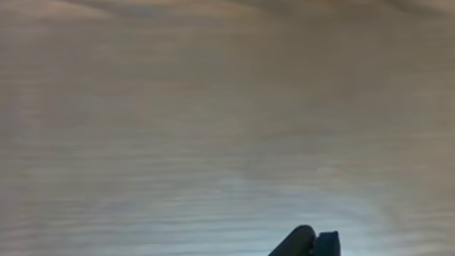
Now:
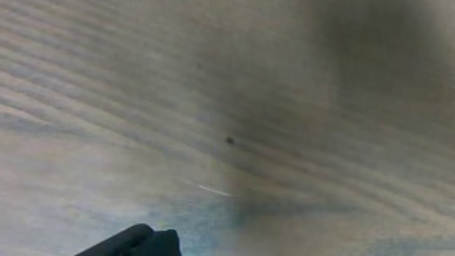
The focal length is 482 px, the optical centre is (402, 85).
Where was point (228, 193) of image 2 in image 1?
out of view
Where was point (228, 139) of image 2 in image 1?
out of view
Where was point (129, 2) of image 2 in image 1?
out of view
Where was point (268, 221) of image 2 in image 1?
out of view
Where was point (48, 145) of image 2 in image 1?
out of view
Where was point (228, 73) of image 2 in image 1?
out of view
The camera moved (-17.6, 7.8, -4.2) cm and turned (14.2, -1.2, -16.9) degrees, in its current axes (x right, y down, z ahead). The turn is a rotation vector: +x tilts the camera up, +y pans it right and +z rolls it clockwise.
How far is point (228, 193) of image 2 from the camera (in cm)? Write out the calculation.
Match in image 1: out of view, so can't triangulate
Depth by eye ≈ 25.0 cm
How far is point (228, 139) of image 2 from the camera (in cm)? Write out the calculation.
Match in image 1: out of view, so can't triangulate
Depth by eye ≈ 25.8 cm
